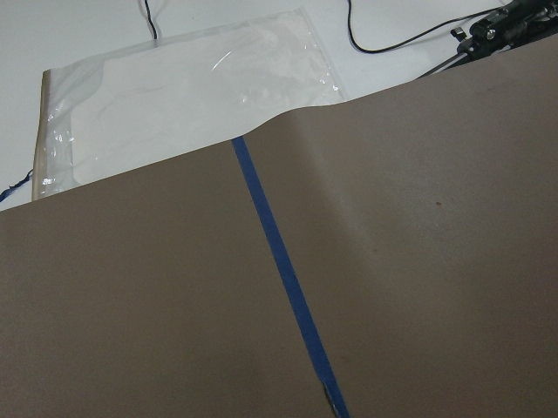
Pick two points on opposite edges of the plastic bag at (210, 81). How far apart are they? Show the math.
Actual span ≈ 37.4 cm
Edges: (38, 136), (319, 48)
Apparent span = √((319 − 38)² + (136 − 48)²) = 294 px
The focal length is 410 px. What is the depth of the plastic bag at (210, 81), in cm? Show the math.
Distance from the camera = focal length × actual span ÷ apparent span = 410 × 37.4 ÷ 294 = 52.2 cm
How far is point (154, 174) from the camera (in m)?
0.33
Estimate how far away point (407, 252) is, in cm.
28.1
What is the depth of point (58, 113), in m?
0.52
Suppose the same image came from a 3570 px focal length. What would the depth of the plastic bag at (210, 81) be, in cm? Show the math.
Distance from the camera = focal length × actual span ÷ apparent span = 3570 × 37.4 ÷ 294 = 454.1 cm
